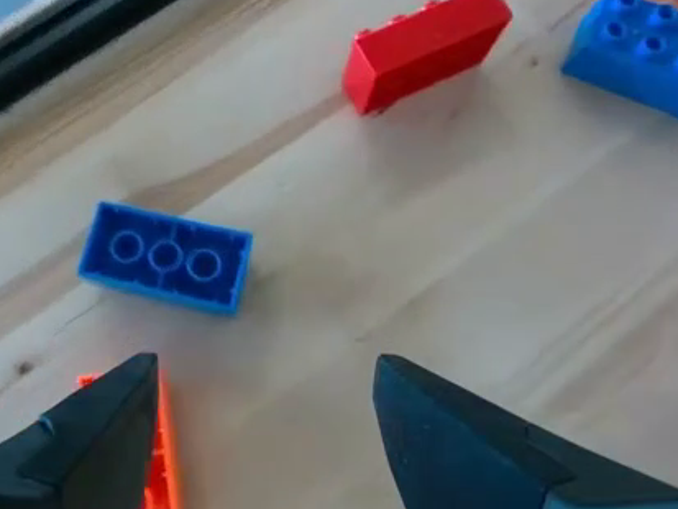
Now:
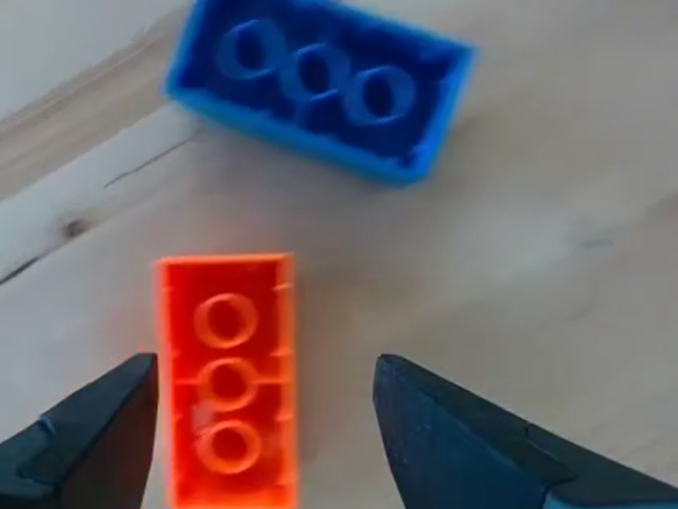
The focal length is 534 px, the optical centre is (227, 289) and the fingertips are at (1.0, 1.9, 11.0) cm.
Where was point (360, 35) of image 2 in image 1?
[190, 232]
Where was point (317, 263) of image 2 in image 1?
[187, 377]
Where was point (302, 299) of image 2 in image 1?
[177, 400]
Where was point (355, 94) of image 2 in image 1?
[191, 265]
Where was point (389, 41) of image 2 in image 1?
[207, 234]
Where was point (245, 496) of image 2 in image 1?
out of view
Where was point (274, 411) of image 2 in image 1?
[161, 474]
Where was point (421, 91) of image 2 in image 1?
[229, 259]
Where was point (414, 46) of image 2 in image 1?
[221, 235]
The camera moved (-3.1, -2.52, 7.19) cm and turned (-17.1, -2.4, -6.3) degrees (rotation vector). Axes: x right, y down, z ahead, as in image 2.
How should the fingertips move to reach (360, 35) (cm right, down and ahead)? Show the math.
Same point in image 1: (190, 232)
Lens distortion: small
Corrected for the turn = (190, 232) rotated by (17.1, 2.4, 6.3) degrees = (227, 58)
Disparity in x = 227 − 360 = -133 px
Pixels from centre = 227 − 227 = 0 px
Depth = (focal length × move right − pixels from centre × move ahead) ÷ disparity = (534 × (-3.1) − 0 × 7.19) ÷ (-133) = (-1655.4 − 0) ÷ (-133) = -1655.4 ÷ (-133) = 12.4 cm
Right of the camera = (x − centre x) × depth ÷ focal length = (360 − 227) × 12.4 ÷ 534 = 3.1 cm
Down from the camera = (y − centre y) × depth ÷ focal length = (35 − 289) × 12.4 ÷ 534 = -5.9 cm
From the fingertips = (right, down, depth) − fingertips = (3.1, -5.9, 12.4) − (1.0, 1.9, 11.0) = (2.1, -7.8, 1.4) cm
Between the fingers? no
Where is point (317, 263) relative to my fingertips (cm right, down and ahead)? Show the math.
Same point in image 1: (187, 377)
Lens distortion: small
Corrected for the turn = (187, 377) rotated by (17.1, 2.4, 6.3) degrees = (209, 213)
Disparity in x = 209 − 317 = -108 px
Pixels from centre = 209 − 227 = -18 px
Depth = (focal length × move right − pixels from centre × move ahead) ÷ disparity = (534 × (-3.1) − (-18) × 7.19) ÷ (-108) = (-1655.4 − (-129.42)) ÷ (-108) = -1525.98 ÷ (-108) = 14.1 cm
Right of the camera = (x − centre x) × depth ÷ focal length = (317 − 227) × 14.1 ÷ 534 = 2.4 cm
Down from the camera = (y − centre y) × depth ÷ focal length = (263 − 289) × 14.1 ÷ 534 = -0.7 cm
From the fingertips = (right, down, depth) − fingertips = (2.4, -0.7, 14.1) − (1.0, 1.9, 11.0) = (1.4, -2.6, 3.1) cm
Between the fingers? no
